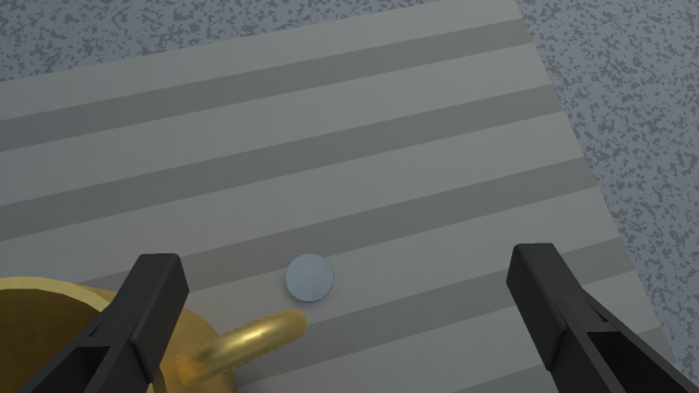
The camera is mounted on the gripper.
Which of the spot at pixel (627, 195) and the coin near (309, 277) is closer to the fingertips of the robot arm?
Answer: the coin near (309, 277)
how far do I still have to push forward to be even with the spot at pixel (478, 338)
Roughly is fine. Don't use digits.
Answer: five centimetres
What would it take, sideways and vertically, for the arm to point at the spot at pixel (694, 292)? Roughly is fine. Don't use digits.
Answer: right by seventeen centimetres; down by eight centimetres
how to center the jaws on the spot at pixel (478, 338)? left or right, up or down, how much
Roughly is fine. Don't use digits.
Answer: right by six centimetres; down by eight centimetres
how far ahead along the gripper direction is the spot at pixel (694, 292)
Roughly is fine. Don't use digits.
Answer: seven centimetres
